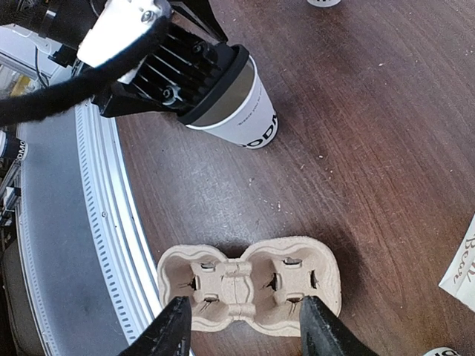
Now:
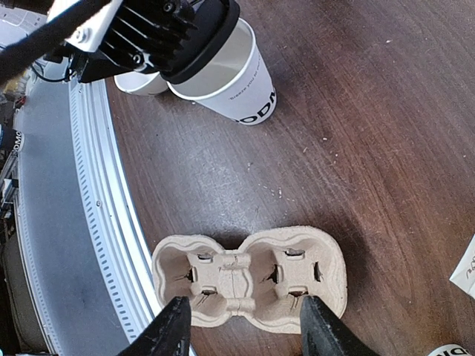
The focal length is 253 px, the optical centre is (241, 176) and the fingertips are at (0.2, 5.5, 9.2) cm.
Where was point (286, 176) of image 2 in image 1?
[284, 190]
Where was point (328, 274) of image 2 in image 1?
[323, 280]
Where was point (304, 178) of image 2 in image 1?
[302, 193]
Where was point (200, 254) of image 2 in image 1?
[203, 263]
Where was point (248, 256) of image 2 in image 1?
[249, 264]
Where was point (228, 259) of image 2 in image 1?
[230, 267]
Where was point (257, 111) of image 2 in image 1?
[262, 134]
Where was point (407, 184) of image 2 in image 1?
[397, 197]
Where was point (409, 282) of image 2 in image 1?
[400, 289]
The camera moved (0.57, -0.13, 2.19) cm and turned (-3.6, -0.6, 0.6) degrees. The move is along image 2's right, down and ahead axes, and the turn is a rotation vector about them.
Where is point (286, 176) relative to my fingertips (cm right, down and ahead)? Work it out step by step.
Same point in image 1: (284, 190)
Lens distortion: small
Corrected for the turn = (284, 190) rotated by (3.6, 0.6, -0.6) degrees = (287, 174)
Shift in y = 174 − 176 = -2 px, too small to triangulate
Depth by eye ≈ 27.1 cm
Right of the camera = (x − centre x) × depth / focal length = (286 − 241) × 27.1 / 253 = 4.8 cm
Down from the camera = (y − centre y) × depth / focal length = (176 − 176) × 27.1 / 253 = 0.0 cm
From the fingertips = (right, down, depth) − fingertips = (4.8, 0.0, 27.1) − (0.2, 5.5, 9.2) = (4.6, -5.5, 17.9) cm
Between the fingers? no
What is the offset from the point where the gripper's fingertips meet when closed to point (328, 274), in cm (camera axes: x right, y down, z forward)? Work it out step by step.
Same point in image 1: (323, 280)
Lens distortion: too large to triangulate
Depth by eye ≈ 20.3 cm
Right of the camera ≈ 7.7 cm
Down from the camera ≈ 8.7 cm
From the fingertips = (right, down, depth) − fingertips = (7.7, 8.7, 20.3) − (0.2, 5.5, 9.2) = (7.5, 3.2, 11.1) cm
Between the fingers? no
